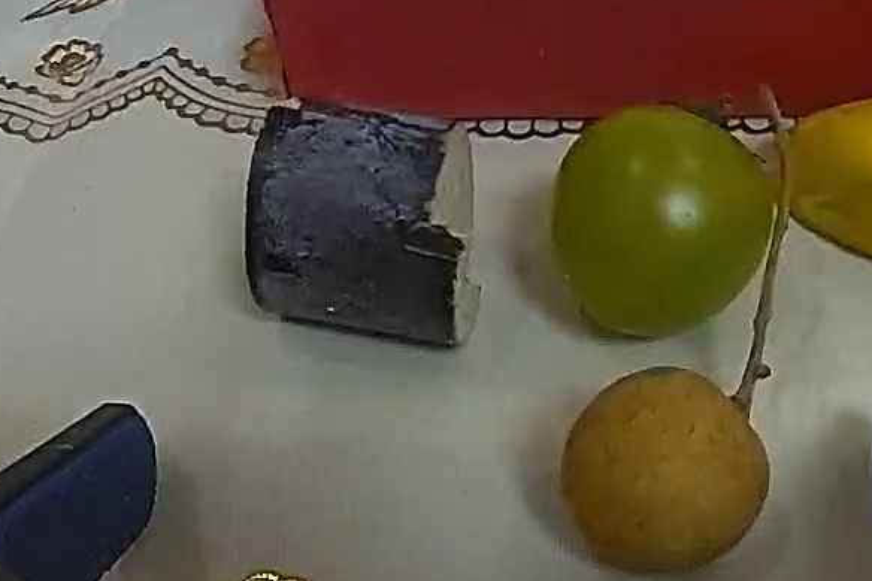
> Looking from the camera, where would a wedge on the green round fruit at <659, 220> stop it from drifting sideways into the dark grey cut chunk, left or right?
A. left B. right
A.
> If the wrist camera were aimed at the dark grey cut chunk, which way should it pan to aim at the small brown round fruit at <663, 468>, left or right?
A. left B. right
B.
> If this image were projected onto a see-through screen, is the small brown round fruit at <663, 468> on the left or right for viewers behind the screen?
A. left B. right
A.
